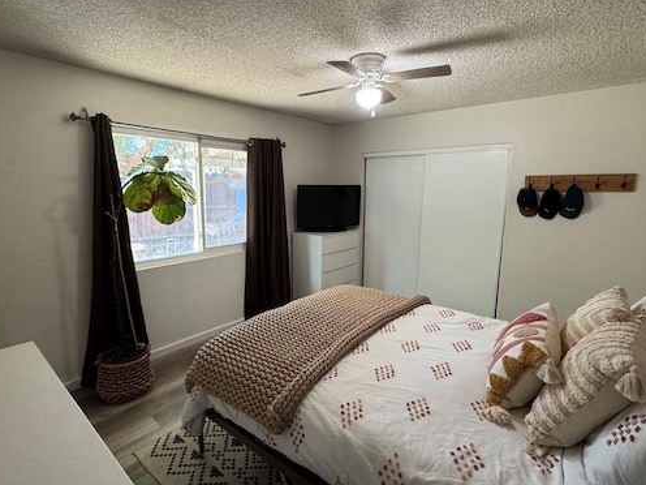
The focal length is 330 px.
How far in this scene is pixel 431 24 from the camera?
1651 mm

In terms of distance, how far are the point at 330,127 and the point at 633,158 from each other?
9.88 feet

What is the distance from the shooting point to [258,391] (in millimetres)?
1504

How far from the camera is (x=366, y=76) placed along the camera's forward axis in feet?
6.81

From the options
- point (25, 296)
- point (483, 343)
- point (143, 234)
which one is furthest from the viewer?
point (143, 234)

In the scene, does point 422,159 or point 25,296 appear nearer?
point 25,296

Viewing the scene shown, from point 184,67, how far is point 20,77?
97 cm

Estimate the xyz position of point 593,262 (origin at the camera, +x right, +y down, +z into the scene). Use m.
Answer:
(2.32, 0.17, 2.91)

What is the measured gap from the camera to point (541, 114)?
300cm

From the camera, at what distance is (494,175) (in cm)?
330

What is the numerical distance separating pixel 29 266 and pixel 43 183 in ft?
1.82

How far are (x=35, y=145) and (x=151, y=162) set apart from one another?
674 millimetres

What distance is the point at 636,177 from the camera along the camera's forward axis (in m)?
2.68

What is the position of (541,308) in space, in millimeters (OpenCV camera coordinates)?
(1068, 321, 1664)

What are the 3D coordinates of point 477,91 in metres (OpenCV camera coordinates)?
(1.31, -1.28, 2.84)

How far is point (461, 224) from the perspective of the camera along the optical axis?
356cm

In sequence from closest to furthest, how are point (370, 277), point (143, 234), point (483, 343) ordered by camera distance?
point (483, 343) < point (143, 234) < point (370, 277)

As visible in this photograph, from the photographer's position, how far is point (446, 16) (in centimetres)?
158

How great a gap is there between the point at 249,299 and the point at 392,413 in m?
2.45

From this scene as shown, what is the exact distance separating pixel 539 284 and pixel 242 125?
3237mm

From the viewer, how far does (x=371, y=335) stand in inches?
76.5

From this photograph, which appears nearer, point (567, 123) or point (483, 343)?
point (483, 343)

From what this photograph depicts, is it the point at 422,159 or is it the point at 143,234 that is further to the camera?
the point at 422,159
